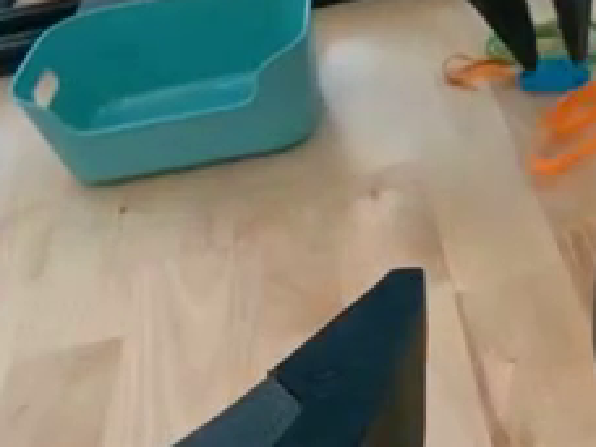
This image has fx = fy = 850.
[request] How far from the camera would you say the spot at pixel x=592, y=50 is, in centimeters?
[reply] The depth is 45.3 cm.
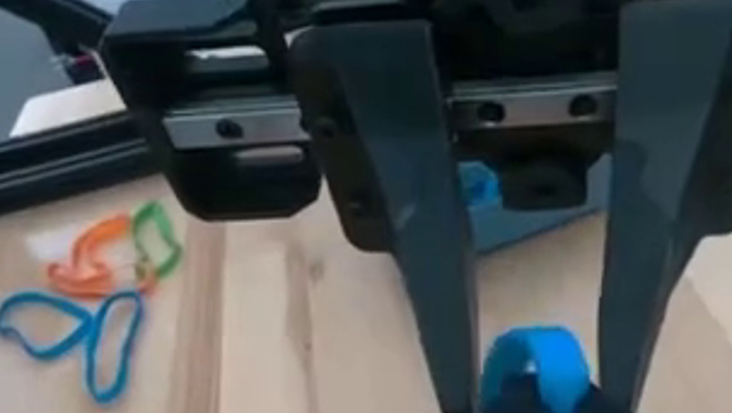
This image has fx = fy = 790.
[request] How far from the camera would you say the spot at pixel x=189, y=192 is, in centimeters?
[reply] The depth is 20.5 cm.
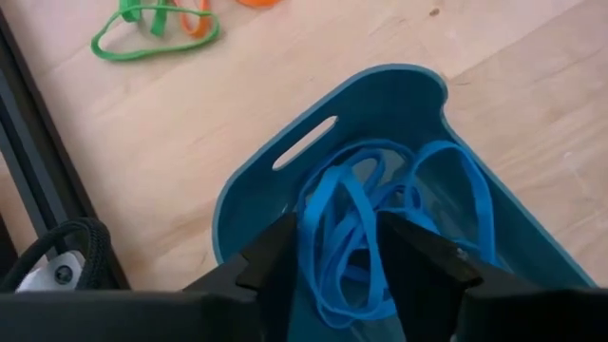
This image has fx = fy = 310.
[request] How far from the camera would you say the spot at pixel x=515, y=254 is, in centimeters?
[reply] The depth is 14.0 cm.
